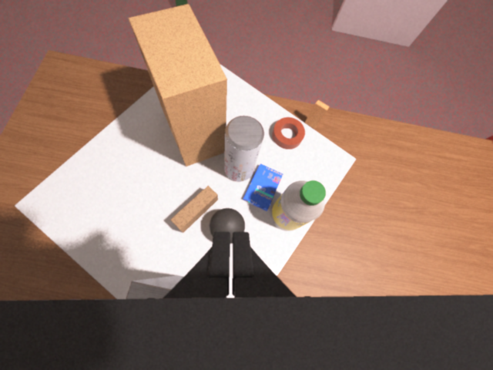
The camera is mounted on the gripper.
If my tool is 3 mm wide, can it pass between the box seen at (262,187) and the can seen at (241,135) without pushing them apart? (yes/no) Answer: yes
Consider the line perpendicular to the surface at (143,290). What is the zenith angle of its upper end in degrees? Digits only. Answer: 0
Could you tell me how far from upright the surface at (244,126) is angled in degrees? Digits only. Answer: 90
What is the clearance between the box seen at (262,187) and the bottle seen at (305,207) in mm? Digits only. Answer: 5
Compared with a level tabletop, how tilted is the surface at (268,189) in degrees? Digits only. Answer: 0
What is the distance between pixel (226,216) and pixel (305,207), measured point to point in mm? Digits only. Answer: 118
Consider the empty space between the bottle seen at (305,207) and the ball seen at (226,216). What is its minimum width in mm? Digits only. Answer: 49
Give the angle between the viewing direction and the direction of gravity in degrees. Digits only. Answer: 19
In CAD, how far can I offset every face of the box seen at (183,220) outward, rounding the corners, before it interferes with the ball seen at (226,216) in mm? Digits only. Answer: 17
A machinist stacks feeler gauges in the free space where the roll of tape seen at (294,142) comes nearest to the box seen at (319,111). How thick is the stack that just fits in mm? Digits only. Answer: 17
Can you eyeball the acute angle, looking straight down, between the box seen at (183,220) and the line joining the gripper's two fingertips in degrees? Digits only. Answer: 46
